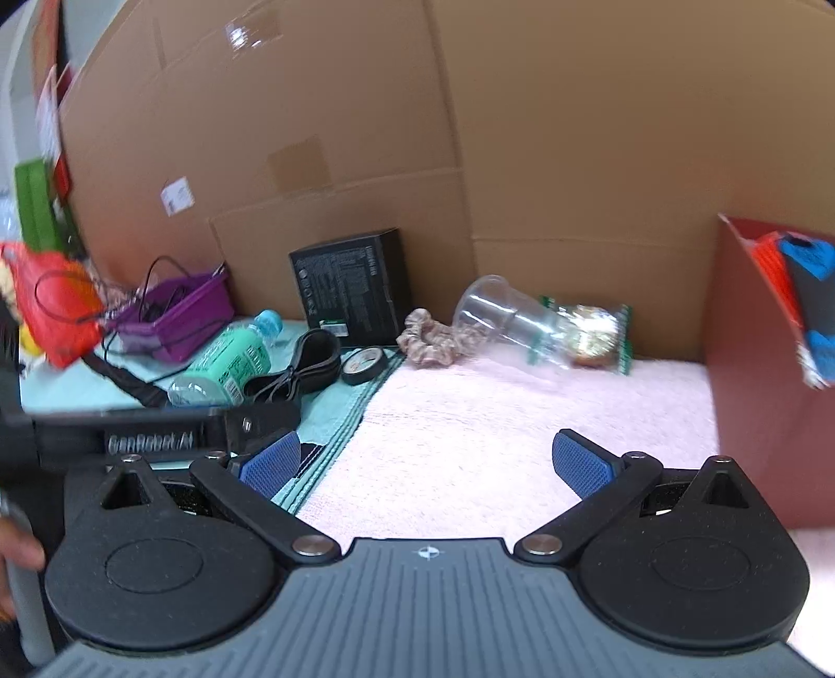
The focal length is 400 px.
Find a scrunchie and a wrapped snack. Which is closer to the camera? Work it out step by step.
Scrunchie: pixel (431, 339), depth ≈ 30.0 cm
Wrapped snack: pixel (595, 337), depth ≈ 25.3 cm
Comparison: 25.3 < 30.0
Closer: wrapped snack
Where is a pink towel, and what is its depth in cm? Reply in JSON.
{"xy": [496, 412], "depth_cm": 25.0}
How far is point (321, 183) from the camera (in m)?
0.311
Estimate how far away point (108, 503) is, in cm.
6.1
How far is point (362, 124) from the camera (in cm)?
26.5
